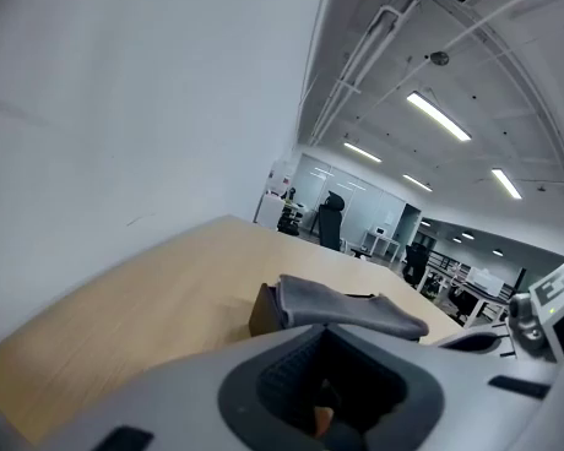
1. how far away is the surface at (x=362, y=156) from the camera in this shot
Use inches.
around 171.8 in
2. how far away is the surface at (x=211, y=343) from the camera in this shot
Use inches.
around 8.8 in
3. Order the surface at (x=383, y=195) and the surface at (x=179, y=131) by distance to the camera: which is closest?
the surface at (x=179, y=131)
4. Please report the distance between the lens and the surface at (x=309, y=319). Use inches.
around 7.8 in
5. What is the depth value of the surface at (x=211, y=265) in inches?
around 17.3 in
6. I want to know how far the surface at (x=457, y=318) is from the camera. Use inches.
around 69.7 in
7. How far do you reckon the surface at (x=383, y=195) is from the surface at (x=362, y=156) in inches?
around 46.3 in
